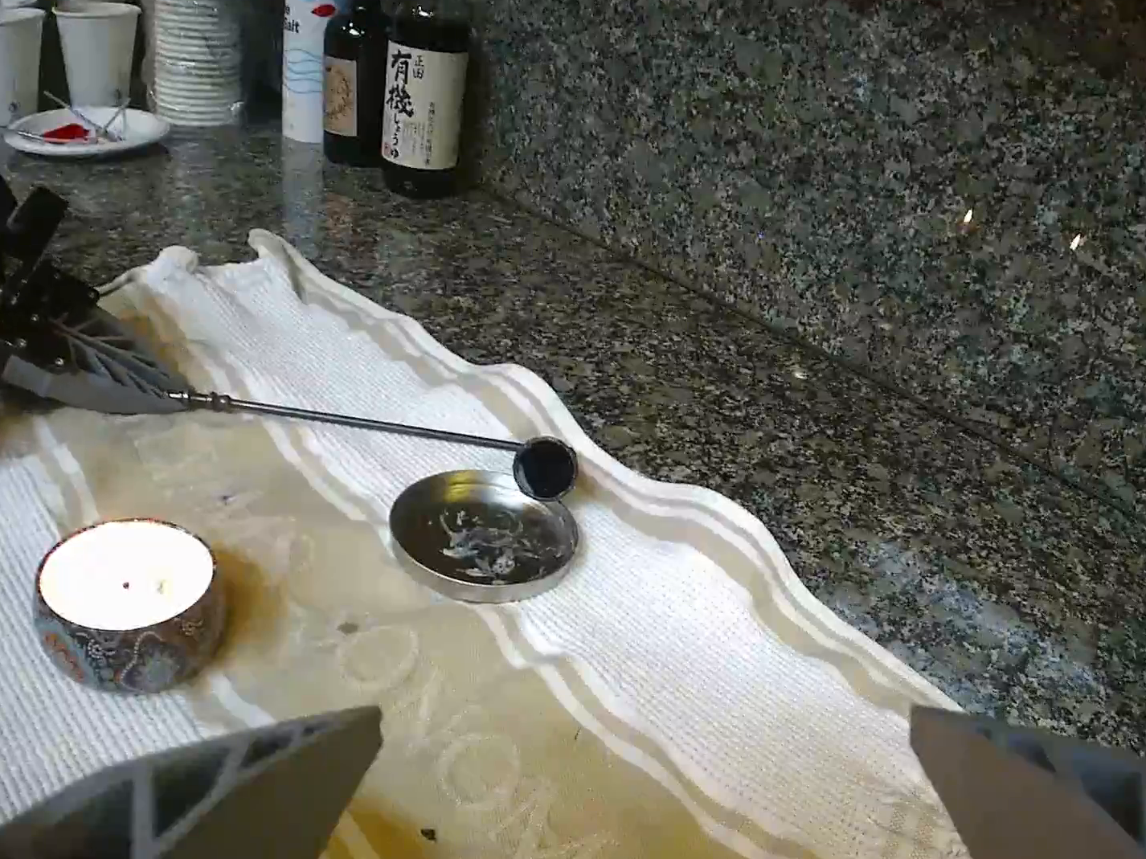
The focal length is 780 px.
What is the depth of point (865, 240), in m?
0.553
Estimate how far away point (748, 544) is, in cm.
35.8
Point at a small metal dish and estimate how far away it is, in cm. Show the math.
Pixel: (472, 534)
Edge pixels: (392, 536), (579, 536)
Apparent span = 579 - 392 = 187 px
True span ≈ 8.2 cm
Depth = focal length × true span / apparent span = 780 × 8.2 / 187 = 34.2 cm
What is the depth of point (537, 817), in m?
0.251
